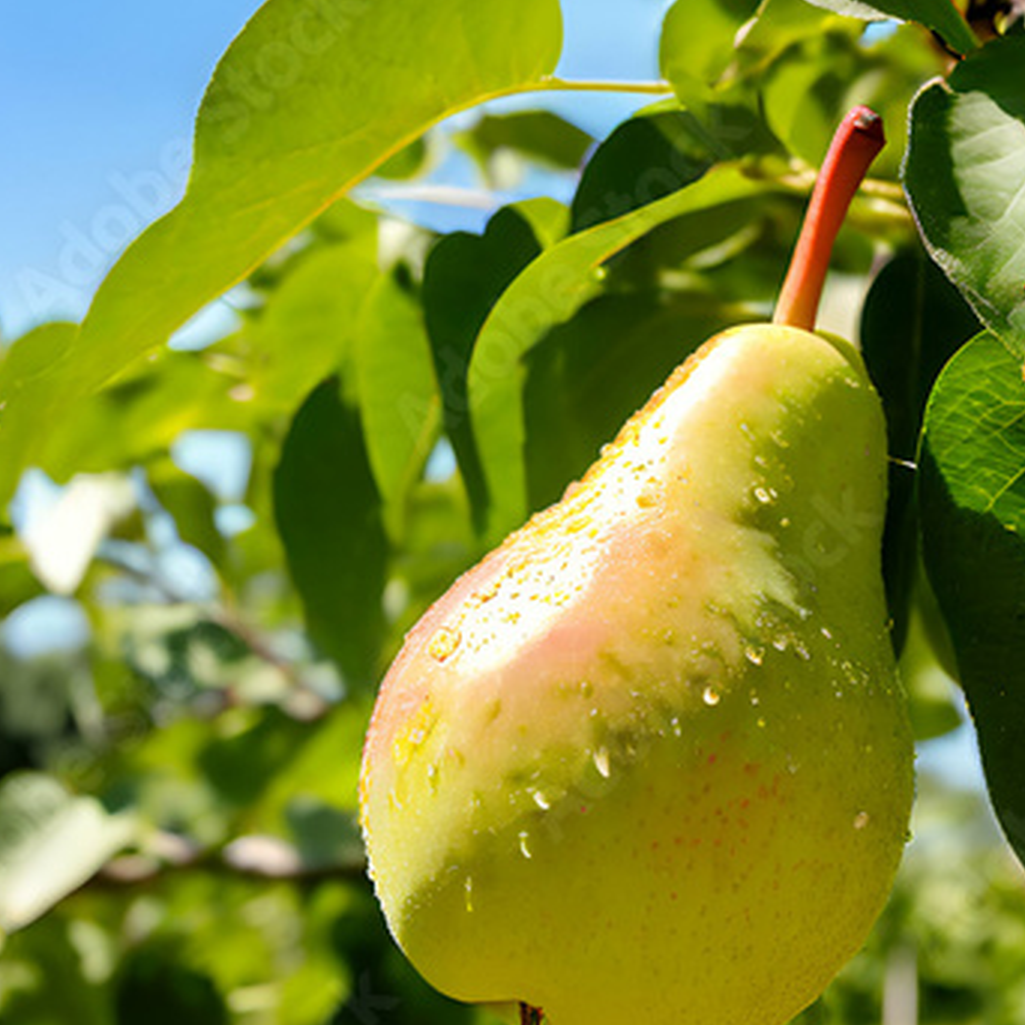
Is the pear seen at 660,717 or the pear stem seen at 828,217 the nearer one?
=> The pear, it seems.
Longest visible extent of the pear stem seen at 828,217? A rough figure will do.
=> Approximately 3 cm.
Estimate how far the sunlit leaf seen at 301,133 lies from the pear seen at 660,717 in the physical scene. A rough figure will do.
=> roughly 10 cm
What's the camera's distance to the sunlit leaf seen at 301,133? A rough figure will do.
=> Roughly 31 cm.
